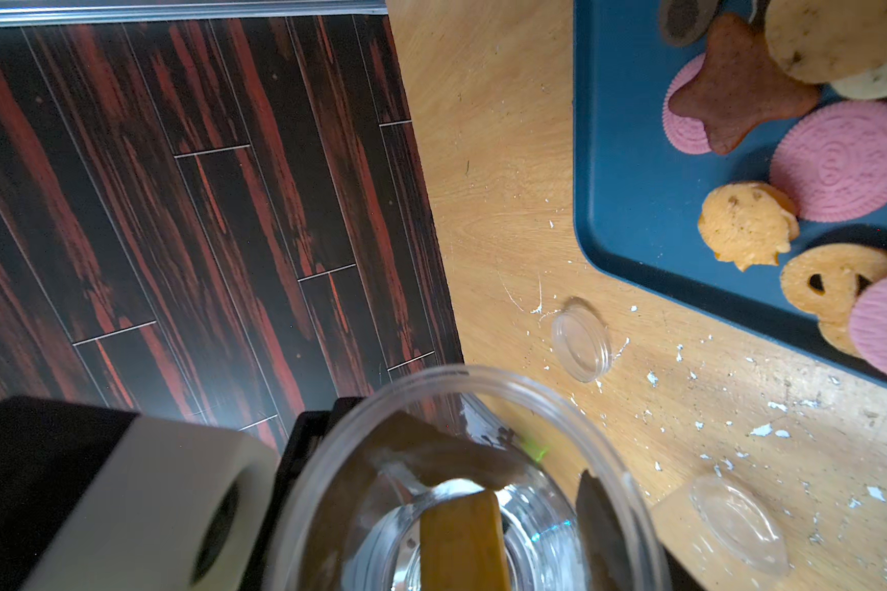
[request] In the wrist camera image, does the gripper need to move up or down to point straight at the orange cookie at 747,220?
[reply] up
[request] In the wrist camera image, does the gripper need to move up or down to point straight at the yellow cookie at 829,39?
[reply] up
[request] In the wrist camera image, does the gripper need to move up or down to point straight at the blue tray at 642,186?
[reply] up
[request] Suppose you drive the end effector forward by 20 centimeters. Would you still come up short of the orange cookie at 747,220? True or false?
[reply] false
[request] Checking alignment with the yellow cookie at 829,39: does the arm go left or right?
[reply] right
[request] Does the TCP fall short of the yellow cookie at 829,39 after 5 centimeters along its heading? True or false?
[reply] true
[request] Left/right offset of the blue tray with respect to the end effector?
[reply] 11.5 centimeters right
